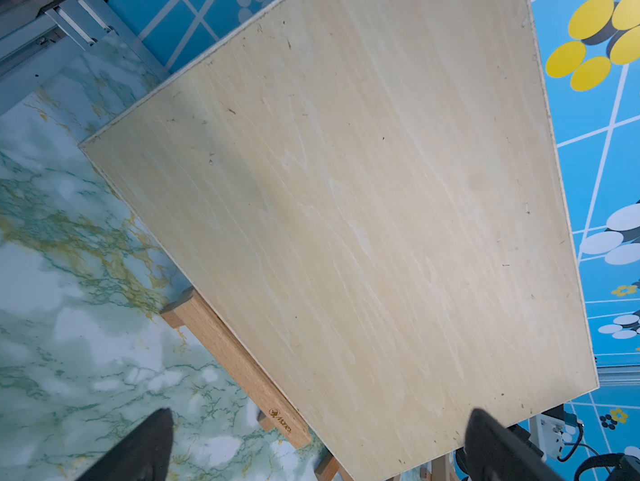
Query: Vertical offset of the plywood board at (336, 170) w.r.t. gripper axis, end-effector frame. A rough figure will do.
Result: I'd say 4 centimetres up.
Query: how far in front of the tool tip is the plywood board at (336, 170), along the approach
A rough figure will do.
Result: Around 16 centimetres to go.
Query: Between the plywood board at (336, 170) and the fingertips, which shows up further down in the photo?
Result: The fingertips are further down in the photo.
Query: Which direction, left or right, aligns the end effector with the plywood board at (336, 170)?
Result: Going by the photo, right.
